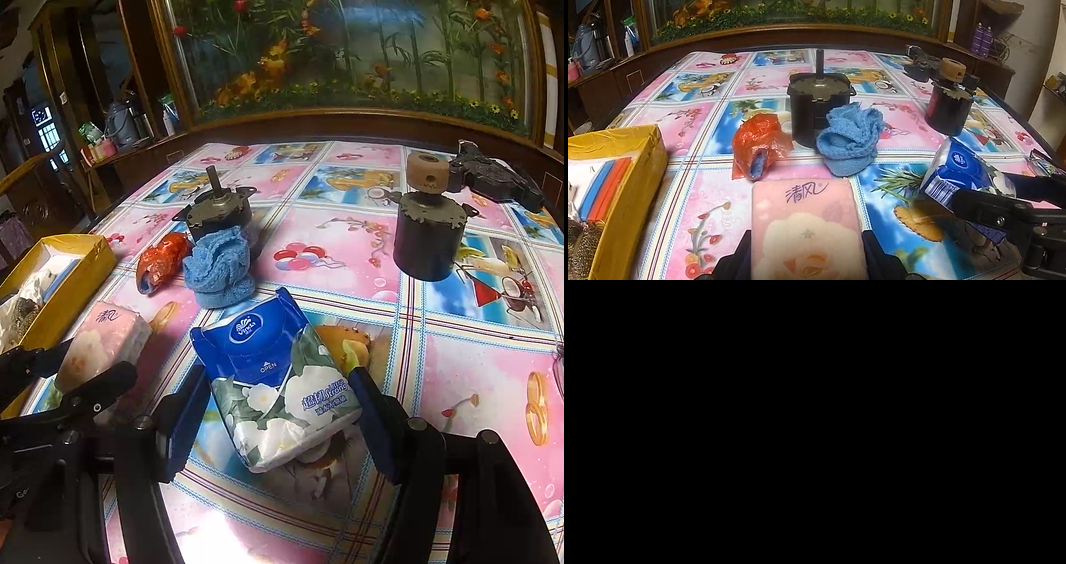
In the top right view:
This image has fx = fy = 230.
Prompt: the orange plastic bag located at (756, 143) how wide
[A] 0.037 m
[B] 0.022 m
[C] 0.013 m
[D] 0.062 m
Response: [D]

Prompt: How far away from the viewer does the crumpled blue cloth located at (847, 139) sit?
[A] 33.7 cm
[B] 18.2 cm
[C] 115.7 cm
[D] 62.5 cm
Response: [B]

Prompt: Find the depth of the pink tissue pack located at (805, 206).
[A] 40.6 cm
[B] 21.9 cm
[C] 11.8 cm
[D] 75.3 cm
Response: [C]

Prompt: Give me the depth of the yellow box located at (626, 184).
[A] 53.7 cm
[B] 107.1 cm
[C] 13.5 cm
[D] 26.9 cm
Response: [C]

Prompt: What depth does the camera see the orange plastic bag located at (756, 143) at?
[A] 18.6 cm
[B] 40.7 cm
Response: [A]

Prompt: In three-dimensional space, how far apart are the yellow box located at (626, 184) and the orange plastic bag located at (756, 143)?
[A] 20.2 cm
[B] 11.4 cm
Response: [B]

